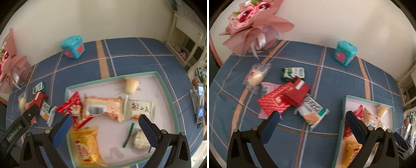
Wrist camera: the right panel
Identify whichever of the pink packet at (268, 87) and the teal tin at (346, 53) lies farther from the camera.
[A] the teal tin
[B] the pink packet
A
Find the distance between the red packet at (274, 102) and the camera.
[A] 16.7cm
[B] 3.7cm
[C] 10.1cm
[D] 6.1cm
A
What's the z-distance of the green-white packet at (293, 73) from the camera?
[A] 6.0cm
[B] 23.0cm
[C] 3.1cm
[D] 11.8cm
B
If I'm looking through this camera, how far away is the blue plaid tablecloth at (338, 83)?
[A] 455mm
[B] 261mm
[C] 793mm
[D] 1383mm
B
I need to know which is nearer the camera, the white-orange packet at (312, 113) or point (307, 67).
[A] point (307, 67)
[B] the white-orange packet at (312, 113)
B
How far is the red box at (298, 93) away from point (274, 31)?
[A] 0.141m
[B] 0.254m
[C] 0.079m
B
